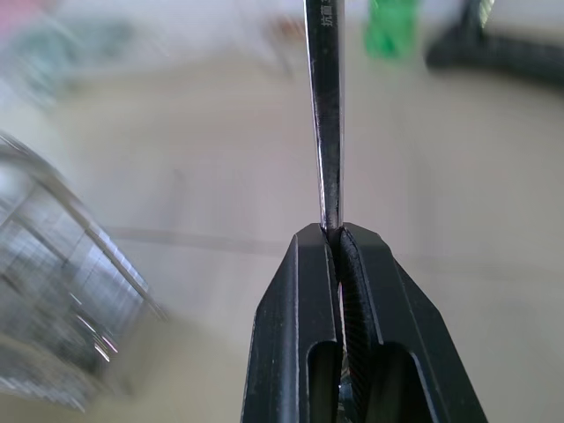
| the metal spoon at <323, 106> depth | 0.08 metres. |
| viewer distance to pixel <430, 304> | 0.06 metres. |
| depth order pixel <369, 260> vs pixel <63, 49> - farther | Pixel <63, 49>. |
